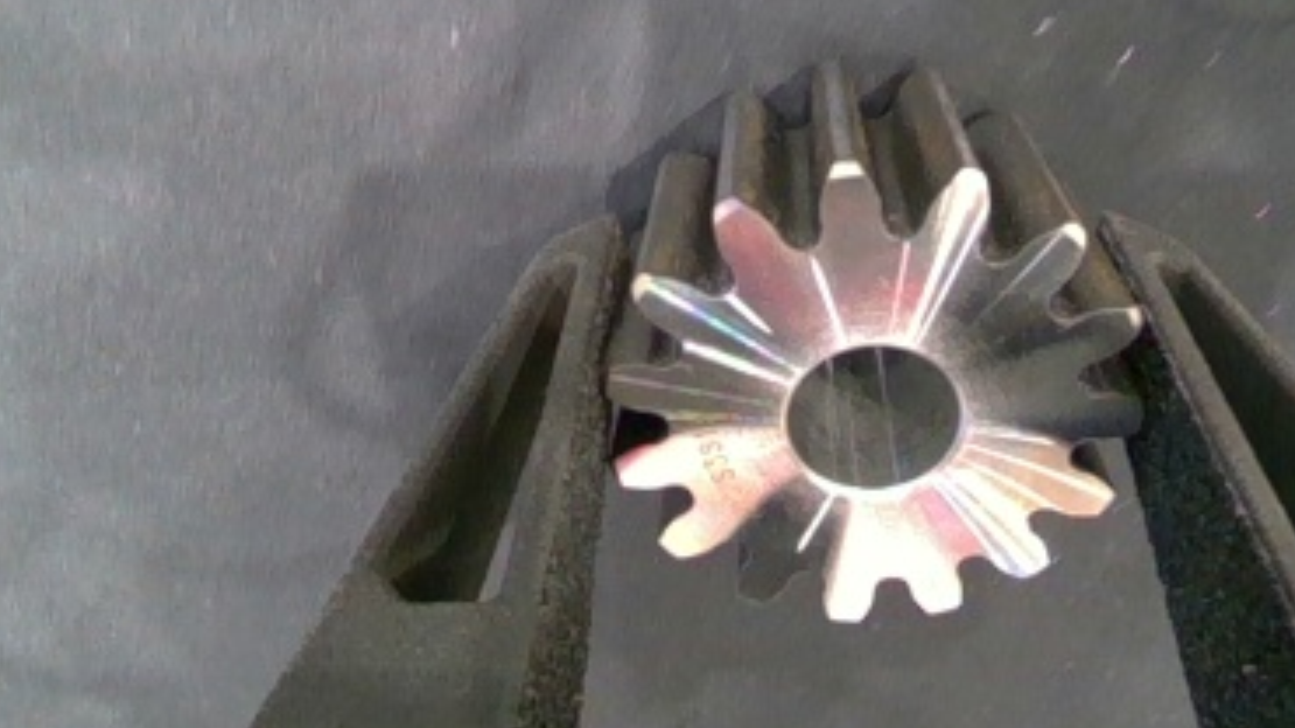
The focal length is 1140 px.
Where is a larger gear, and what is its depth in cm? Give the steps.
Location: (880, 393)
Endpoints: (635, 274), (1136, 421)
Size in pixels = sqrt((1136 - 635)**2 + (421 - 274)**2) = 522 px
Actual size ~ 4.8 cm
Depth = focal length * actual size / size in pixels = 1140 * 4.8 / 522 = 10.5 cm
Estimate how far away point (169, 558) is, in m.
0.161
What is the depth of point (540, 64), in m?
0.122
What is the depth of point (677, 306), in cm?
10.0
